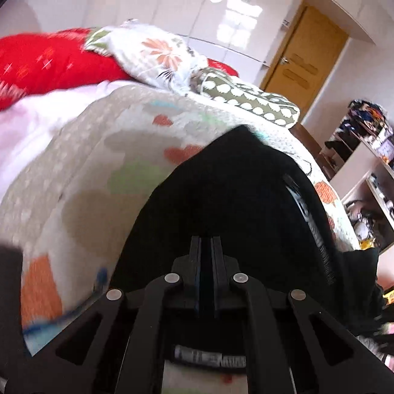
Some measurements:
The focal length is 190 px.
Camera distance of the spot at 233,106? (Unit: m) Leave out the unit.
0.60
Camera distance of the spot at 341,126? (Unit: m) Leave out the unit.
1.62
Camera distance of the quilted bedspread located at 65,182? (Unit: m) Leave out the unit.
0.22
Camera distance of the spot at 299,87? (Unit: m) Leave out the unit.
2.27
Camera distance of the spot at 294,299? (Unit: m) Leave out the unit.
0.06
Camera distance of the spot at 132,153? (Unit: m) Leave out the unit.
0.30
